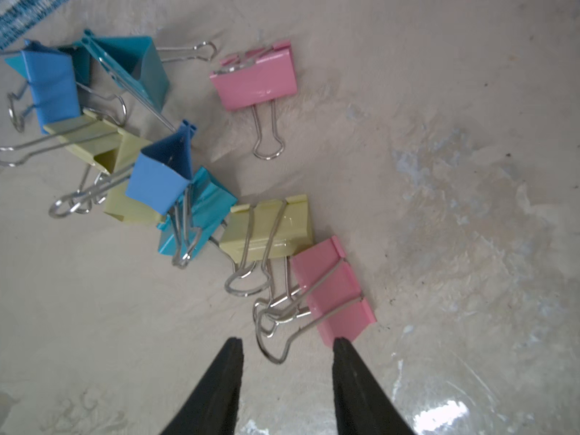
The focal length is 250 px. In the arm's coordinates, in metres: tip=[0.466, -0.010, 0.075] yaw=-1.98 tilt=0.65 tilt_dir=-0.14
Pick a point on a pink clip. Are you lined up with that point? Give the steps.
Pink clip: pixel (331, 290)
Going straight down, the gripper lands at: (307, 317)
Offset right in the picture ~ 0.016 m
Offset up in the picture ~ 0.017 m
Picture right, in the arm's axes = (cos(yaw), sin(yaw)) = (cos(-1.98), sin(-1.98)) = (-0.398, -0.917)
Picture up, in the arm's axes = (-sin(yaw), cos(yaw)) = (0.917, -0.398)
Move = offset right * picture right + offset up * picture up = 0.016 * (-0.398, -0.917) + 0.017 * (0.917, -0.398) = (0.009, -0.021) m
Goal = tip + move = (0.466, -0.010) + (0.009, -0.021) = (0.475, -0.031) m
Length of the move = sqrt(0.009**2 + (-0.021)**2) = 0.023 m
Lined up (within 0.02 m)? 0.023 >= 0.02, so no
